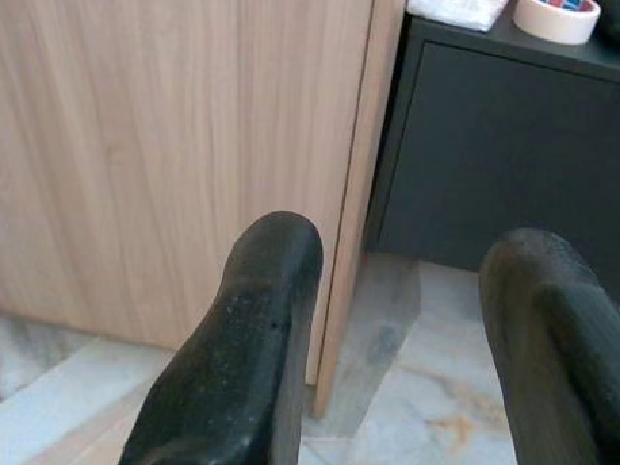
What's the distance from my viewpoint to point (12, 246)? Measure in cm. Answer: 74.8
Report the point-to-point distance between point (20, 272) and point (12, 246). Measure in cm. Answer: 5.1
What's the camera's distance to point (125, 187)? Measure in cm. Answer: 62.0
How far back from the lens is point (402, 342)? Measure in cm. Answer: 98.1
